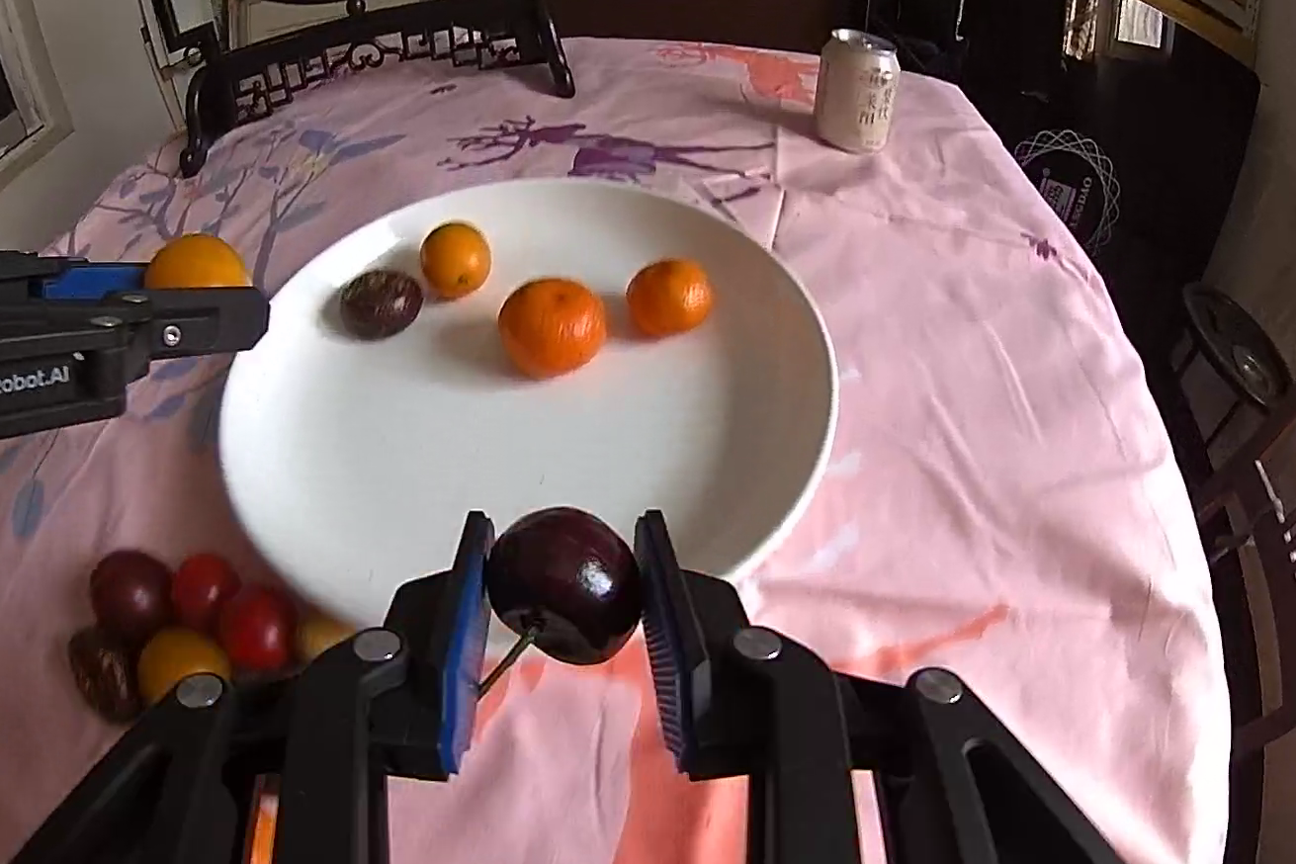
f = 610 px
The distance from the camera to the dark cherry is 10cm.
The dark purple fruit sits 28cm from the camera.
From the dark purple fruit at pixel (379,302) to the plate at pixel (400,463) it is 8cm.
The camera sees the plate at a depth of 24cm.
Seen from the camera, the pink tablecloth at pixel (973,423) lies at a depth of 23cm.
